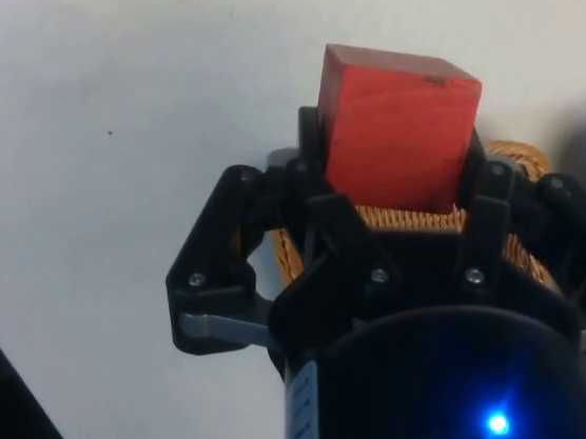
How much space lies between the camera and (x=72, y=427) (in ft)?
2.14

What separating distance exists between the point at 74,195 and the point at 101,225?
33 millimetres

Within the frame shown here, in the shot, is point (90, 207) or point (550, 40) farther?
point (90, 207)

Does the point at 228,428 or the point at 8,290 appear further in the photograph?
the point at 228,428

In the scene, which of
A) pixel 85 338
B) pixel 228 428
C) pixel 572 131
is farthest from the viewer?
pixel 228 428

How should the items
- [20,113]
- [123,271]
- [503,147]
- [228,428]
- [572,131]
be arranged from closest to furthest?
[503,147]
[20,113]
[572,131]
[123,271]
[228,428]

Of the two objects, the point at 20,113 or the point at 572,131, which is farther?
the point at 572,131

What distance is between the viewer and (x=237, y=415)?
0.66m

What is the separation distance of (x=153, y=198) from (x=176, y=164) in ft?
0.12

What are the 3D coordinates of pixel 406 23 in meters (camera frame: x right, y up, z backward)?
(0.076, 0.132, -0.433)

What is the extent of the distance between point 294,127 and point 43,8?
0.18 meters

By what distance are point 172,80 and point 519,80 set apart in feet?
0.81

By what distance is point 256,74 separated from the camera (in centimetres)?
44.8

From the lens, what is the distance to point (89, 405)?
0.64 metres

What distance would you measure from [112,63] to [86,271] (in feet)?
0.61

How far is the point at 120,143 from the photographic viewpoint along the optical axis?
1.551 ft

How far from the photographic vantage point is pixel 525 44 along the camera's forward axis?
446 millimetres

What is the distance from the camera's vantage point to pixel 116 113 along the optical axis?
459mm

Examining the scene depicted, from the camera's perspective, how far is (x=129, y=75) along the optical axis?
1.455ft

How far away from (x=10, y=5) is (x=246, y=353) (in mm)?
352

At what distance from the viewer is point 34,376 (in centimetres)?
60.6

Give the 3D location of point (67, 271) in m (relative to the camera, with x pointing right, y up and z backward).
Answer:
(-0.186, -0.043, -0.537)

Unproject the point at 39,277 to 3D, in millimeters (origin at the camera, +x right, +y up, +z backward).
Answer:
(-210, -48, -539)
